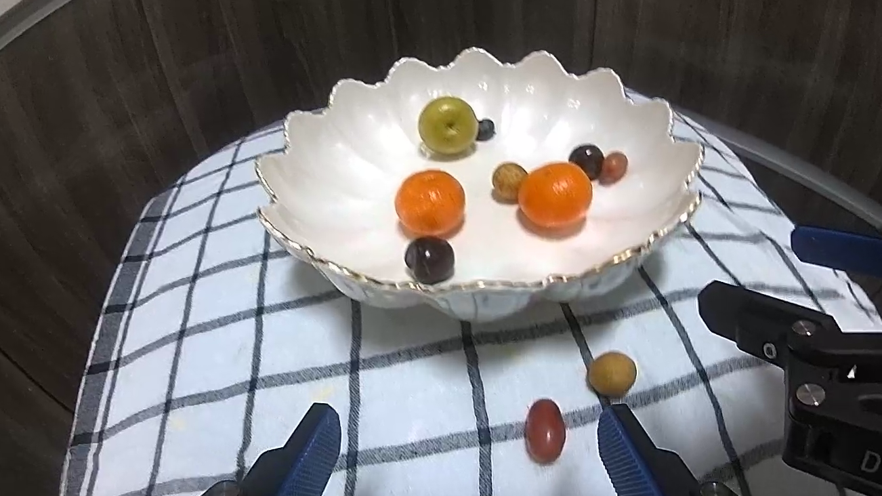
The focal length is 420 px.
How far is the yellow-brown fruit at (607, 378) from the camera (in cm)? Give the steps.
Real size ≈ 2.3 cm
Edge pixels: (596, 392), (627, 355)
Size in the image = √((627 − 596)² + (392 − 355)²) = 48 px
Depth = focal length × real size / size in the image = 420 × 2.3 / 48 = 20.1 cm
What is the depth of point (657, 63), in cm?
47.6
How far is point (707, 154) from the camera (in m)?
0.329
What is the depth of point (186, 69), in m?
0.391
